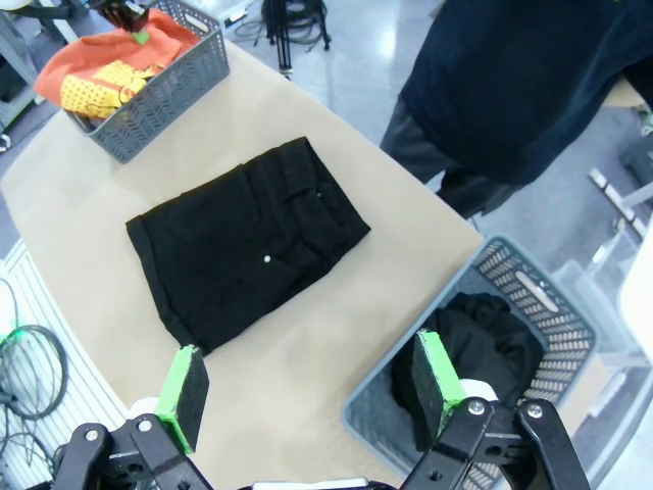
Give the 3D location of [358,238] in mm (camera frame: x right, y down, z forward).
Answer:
(49, -22, 538)

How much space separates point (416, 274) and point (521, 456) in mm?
475

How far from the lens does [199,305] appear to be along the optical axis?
50.3cm

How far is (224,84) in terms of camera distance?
644 millimetres

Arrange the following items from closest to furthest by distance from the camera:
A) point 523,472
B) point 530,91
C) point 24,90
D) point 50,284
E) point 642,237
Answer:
point 523,472
point 530,91
point 50,284
point 642,237
point 24,90

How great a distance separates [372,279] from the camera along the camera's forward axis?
54.6 cm

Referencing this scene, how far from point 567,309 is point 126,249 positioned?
0.681m

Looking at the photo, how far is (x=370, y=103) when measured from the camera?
5.375 feet

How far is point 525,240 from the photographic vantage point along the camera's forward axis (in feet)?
4.853

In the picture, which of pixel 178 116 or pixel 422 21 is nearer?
pixel 178 116

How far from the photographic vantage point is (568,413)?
0.483m

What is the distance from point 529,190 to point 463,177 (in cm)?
96.4

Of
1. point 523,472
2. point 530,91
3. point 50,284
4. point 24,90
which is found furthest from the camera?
point 24,90

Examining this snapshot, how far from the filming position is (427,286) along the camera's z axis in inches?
21.35

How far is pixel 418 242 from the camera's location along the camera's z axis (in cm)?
56.0

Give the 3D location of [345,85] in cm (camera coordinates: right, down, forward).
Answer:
(9.8, -81.4, 166.9)

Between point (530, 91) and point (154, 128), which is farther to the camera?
point (154, 128)

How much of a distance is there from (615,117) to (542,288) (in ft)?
7.007

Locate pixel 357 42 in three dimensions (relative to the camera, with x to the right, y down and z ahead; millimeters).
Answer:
(173, -1122, 1749)

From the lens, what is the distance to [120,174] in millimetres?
601

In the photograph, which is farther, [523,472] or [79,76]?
[79,76]

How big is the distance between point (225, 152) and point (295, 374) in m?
0.379

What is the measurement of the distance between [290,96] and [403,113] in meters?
0.277
